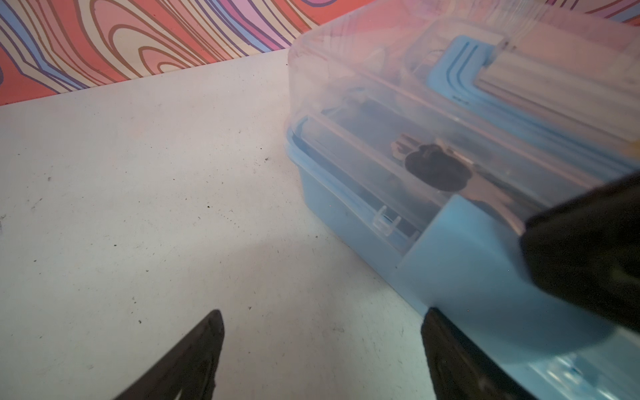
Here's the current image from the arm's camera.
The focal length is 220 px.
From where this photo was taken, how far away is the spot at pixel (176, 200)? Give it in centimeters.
21.5
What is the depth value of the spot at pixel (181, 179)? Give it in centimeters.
22.8
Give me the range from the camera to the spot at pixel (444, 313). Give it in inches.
3.8
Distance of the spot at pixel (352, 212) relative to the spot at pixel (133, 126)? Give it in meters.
0.305
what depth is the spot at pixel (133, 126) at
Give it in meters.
0.274
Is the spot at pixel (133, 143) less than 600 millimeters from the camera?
yes
